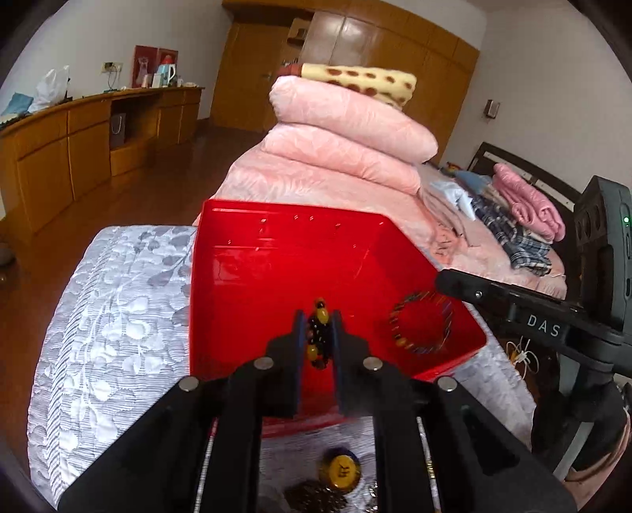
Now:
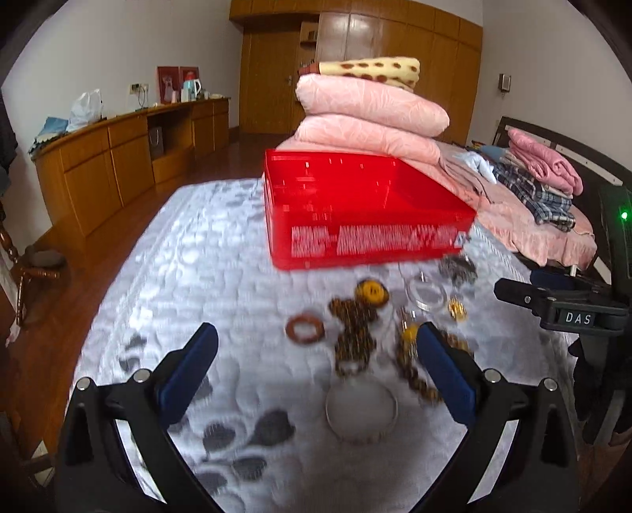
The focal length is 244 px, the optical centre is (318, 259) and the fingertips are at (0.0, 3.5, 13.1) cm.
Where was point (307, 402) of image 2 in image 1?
out of view
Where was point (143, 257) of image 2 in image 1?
[49, 370]
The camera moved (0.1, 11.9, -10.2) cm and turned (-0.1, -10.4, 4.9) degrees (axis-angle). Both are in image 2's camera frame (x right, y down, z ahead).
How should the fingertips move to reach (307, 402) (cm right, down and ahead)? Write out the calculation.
Match in image 1: out of view, so can't triangulate
Depth by eye ≈ 13.9 cm
Right of the camera ≈ -0.7 cm
Down from the camera ≈ 9.3 cm
From the fingertips = (right, down, depth) - fingertips = (-0.7, 9.3, 13.9) - (0.0, 3.5, 13.1) = (-0.7, 5.8, 0.8) cm
Between the fingers? no
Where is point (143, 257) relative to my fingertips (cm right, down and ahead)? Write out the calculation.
Match in image 1: (49, 370)
Lens distortion: too large to triangulate
Depth by eye ≈ 23.1 cm
Right of the camera ≈ -20.4 cm
Down from the camera ≈ -0.2 cm
From the fingertips = (right, down, depth) - fingertips = (-20.4, -0.2, 23.1) - (0.0, 3.5, 13.1) = (-20.4, -3.7, 10.0) cm
Between the fingers? no
